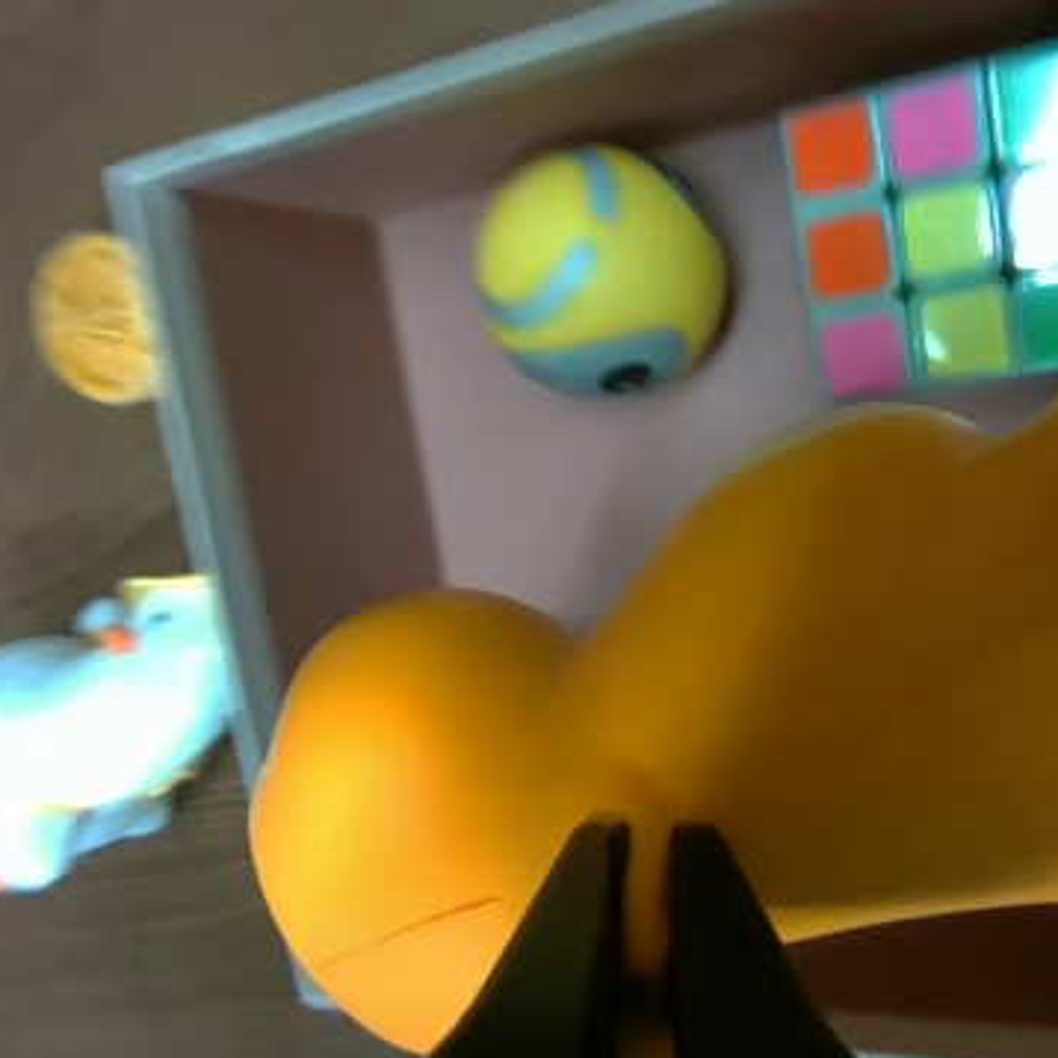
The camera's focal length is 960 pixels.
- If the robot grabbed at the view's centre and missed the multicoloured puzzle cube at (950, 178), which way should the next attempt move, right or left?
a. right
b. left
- a.
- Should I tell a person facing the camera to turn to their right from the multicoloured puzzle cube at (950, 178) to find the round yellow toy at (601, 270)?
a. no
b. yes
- b.
